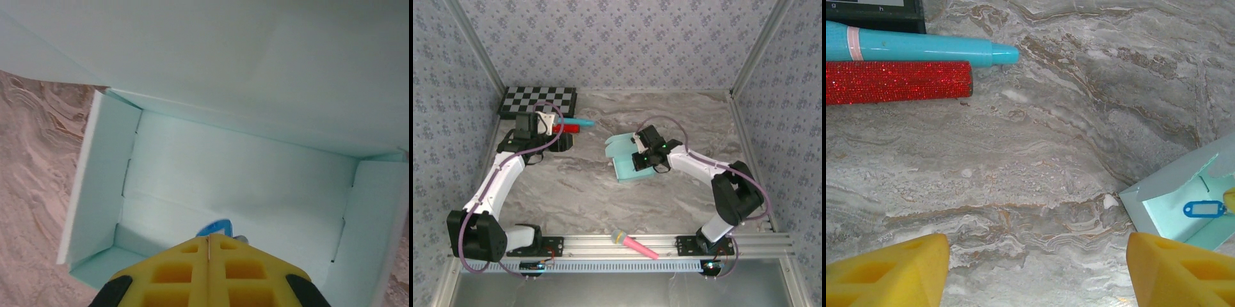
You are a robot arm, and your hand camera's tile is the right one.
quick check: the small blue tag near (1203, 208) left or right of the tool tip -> right
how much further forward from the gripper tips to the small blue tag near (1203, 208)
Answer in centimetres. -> 20.7
